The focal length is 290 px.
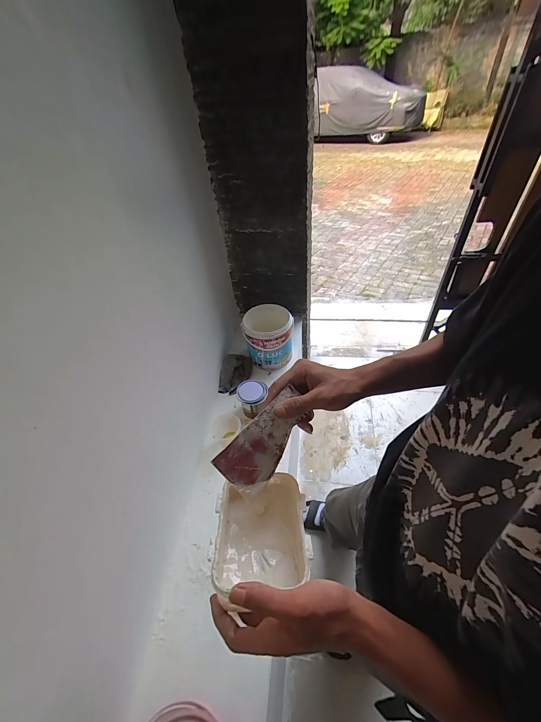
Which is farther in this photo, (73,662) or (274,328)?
(274,328)

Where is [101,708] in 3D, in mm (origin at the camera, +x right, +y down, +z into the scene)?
(-324, 668, 550)

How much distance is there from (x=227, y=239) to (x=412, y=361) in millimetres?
917

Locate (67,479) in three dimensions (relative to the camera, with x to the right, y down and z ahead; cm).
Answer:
(-54.5, 31.8, 76.7)

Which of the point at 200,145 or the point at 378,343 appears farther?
the point at 378,343

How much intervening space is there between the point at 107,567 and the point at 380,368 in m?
0.799

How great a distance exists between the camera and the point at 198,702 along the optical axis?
0.542 meters

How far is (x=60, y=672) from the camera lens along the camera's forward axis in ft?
1.906

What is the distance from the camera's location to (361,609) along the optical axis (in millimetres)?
251

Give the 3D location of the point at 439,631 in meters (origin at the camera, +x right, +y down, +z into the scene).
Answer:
(0.142, 0.228, 0.241)

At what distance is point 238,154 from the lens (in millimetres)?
866

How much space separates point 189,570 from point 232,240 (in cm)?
104.0

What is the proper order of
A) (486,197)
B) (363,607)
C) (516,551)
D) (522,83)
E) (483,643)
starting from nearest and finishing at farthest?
(516,551), (483,643), (363,607), (522,83), (486,197)

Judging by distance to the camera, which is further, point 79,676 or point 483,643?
point 79,676

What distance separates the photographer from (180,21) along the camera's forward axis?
620mm

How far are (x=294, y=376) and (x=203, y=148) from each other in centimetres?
88.2

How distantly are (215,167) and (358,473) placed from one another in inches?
54.40

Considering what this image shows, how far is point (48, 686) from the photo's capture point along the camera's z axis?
22.21 inches

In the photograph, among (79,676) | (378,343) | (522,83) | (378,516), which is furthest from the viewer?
(378,343)

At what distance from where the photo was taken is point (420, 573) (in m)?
0.262

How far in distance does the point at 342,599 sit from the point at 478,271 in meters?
1.824

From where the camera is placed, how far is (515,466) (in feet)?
0.640

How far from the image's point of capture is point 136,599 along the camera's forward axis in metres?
0.662
